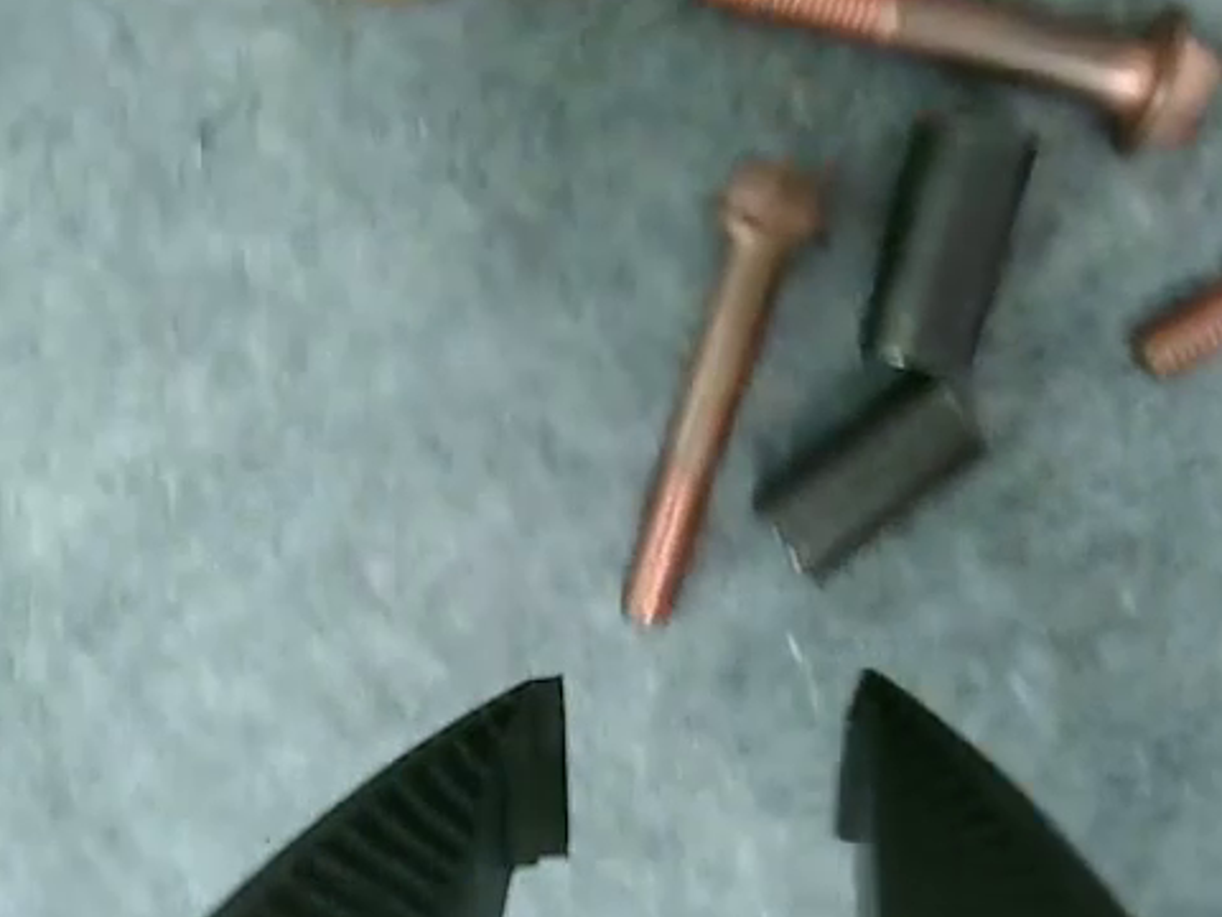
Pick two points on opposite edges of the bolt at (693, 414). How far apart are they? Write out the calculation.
Actual size: about 7.4 cm
Opposite edges: (624, 599), (788, 166)
Size in pixels = sqrt((788 - 624)^2 + (599 - 166)^2) = 463 px
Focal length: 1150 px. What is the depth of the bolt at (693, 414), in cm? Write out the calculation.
Depth = focal length * actual size / size in pixels = 1150 * 7.4 / 463 = 18.4 cm
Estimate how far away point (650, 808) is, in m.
0.208
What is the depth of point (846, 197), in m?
0.179
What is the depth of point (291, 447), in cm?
19.5
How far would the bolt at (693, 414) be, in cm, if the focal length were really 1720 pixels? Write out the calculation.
Depth = focal length * actual size / size in pixels = 1720 * 7.4 / 463 = 27.5 cm
